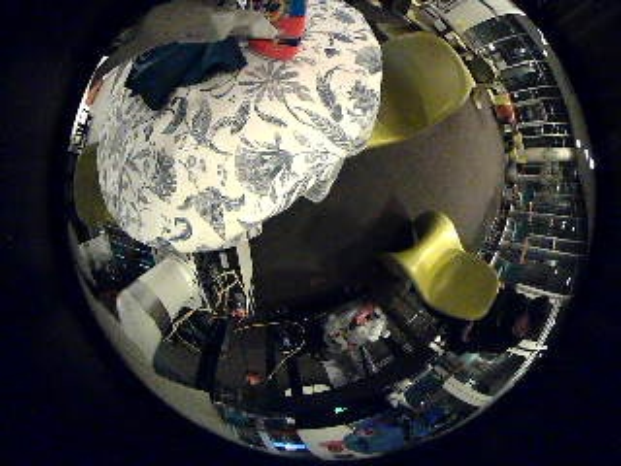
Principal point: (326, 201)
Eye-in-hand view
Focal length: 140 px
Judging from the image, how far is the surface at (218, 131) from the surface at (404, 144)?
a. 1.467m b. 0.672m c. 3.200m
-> a. 1.467m
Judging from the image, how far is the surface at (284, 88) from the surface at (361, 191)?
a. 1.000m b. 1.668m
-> a. 1.000m
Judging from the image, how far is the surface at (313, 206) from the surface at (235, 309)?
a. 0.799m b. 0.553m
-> a. 0.799m
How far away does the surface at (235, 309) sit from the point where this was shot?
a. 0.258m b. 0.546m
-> b. 0.546m
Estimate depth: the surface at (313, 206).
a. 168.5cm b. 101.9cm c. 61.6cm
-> b. 101.9cm
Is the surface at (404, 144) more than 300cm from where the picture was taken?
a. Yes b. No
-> b. No
